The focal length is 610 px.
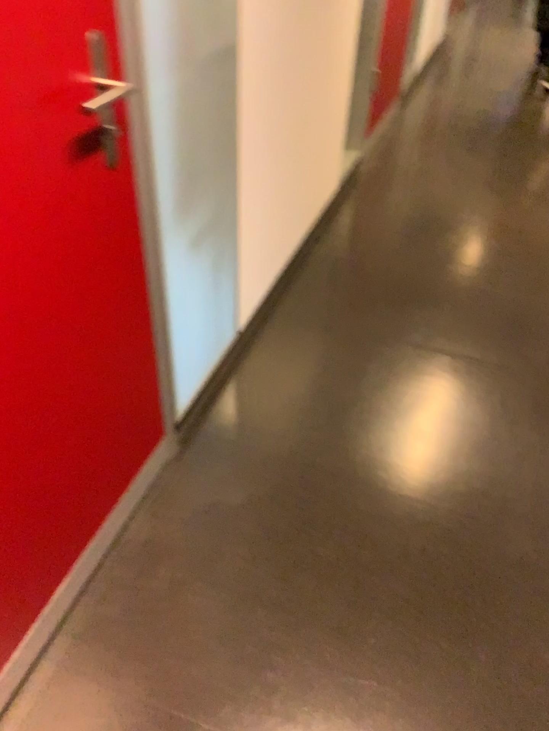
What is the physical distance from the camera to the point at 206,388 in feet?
6.48

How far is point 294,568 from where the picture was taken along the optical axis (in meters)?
1.54

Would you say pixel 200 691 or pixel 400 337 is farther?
pixel 400 337

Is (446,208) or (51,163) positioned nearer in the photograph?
(51,163)

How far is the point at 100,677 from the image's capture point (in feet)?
4.34

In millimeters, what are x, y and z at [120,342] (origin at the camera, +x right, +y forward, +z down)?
(-340, 1359, -33)

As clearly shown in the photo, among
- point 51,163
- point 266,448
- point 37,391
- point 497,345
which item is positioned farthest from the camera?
point 497,345

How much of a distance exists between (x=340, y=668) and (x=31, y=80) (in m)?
1.29

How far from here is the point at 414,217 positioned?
3.02 metres

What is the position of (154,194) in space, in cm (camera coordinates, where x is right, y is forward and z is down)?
(-26, 132, -35)

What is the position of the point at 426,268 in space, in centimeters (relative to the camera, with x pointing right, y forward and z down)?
(66, 265, -39)

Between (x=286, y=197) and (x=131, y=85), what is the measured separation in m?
1.18

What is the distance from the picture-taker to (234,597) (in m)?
1.48

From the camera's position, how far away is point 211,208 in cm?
166

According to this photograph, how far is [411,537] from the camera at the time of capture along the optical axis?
5.32ft

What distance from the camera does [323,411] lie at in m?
1.97

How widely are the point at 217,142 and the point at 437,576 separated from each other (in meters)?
1.24

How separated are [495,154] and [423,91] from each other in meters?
1.19

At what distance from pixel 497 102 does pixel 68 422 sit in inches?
171

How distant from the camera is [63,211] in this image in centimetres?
104

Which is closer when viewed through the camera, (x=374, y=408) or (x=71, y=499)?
(x=71, y=499)

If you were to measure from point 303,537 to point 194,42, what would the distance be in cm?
122

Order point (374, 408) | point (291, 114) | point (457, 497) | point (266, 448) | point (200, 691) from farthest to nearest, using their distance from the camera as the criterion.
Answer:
point (291, 114), point (374, 408), point (266, 448), point (457, 497), point (200, 691)
